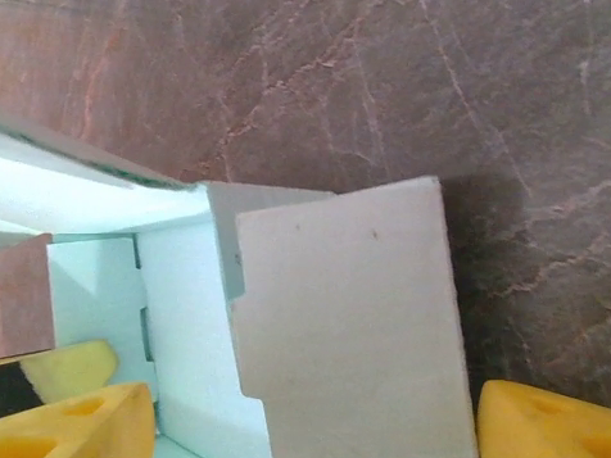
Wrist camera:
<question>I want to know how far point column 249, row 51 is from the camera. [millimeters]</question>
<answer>Point column 249, row 51 sits 159 mm from the camera.</answer>
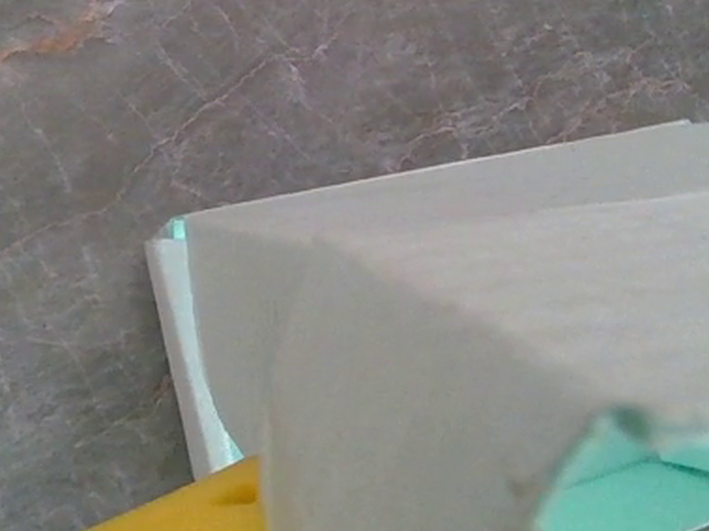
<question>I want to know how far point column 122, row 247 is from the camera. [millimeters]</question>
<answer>Point column 122, row 247 sits 208 mm from the camera.</answer>
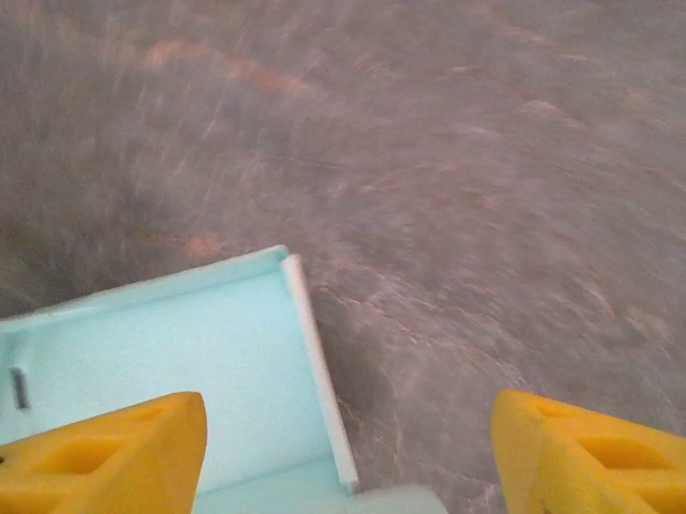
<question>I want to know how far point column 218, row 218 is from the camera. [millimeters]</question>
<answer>Point column 218, row 218 sits 225 mm from the camera.</answer>
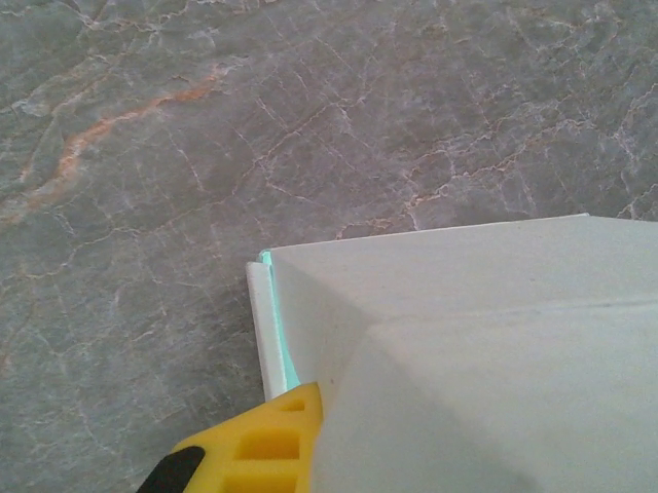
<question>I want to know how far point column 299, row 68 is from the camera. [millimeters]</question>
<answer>Point column 299, row 68 sits 203 mm from the camera.</answer>
